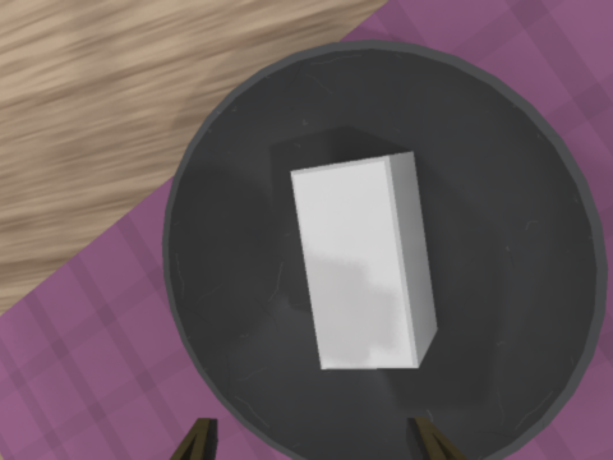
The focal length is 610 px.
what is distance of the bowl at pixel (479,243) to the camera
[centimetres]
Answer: The bowl at pixel (479,243) sits about 23.5 cm away.
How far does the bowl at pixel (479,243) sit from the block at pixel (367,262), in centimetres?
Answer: 5.6 cm
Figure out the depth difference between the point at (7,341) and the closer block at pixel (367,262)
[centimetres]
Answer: The gap is 13.5 cm.
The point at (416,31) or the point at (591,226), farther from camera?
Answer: The point at (416,31) is the farther one.
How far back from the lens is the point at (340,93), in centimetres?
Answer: Depth: 22.7 cm.
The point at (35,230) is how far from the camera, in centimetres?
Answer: Close to 31.9 cm.
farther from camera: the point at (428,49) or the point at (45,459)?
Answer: The point at (45,459) is further away.
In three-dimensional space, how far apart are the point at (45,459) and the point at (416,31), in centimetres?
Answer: I get 30.3 cm.
